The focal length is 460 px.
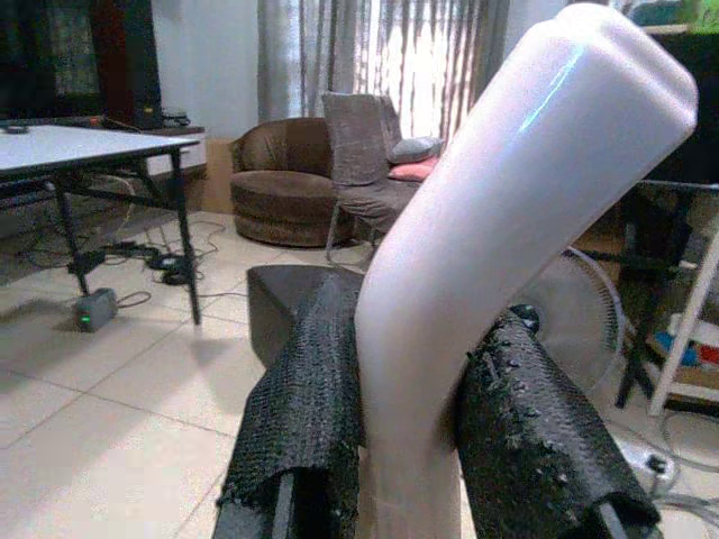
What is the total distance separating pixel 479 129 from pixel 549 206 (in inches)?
0.59

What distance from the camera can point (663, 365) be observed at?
118.8 centimetres

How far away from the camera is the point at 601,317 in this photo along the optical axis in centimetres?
100.5

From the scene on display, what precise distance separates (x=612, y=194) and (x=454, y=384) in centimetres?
3.6

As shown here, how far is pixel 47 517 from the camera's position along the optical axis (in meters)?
0.87

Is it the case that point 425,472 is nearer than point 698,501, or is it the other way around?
point 425,472

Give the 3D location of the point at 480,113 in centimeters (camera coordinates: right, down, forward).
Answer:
(1.8, -2.3, 6.8)

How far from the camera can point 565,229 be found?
6.5cm

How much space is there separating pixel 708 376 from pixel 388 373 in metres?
1.40

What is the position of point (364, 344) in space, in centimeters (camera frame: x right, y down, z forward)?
(0.1, 1.3, 7.5)

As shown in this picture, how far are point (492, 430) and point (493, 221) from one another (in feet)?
0.10

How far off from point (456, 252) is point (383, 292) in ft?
0.04

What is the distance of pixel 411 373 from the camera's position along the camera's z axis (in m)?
0.07

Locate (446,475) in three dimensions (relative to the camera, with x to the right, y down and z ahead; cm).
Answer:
(1.6, 3.9, 8.3)

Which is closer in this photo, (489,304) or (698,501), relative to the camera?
(489,304)

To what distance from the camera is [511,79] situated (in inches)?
2.59

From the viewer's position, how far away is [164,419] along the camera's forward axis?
43.73 inches

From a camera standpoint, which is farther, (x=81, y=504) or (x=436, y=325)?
(x=81, y=504)

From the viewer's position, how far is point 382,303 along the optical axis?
0.07m

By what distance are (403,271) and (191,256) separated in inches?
58.01

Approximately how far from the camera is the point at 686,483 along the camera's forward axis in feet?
3.26
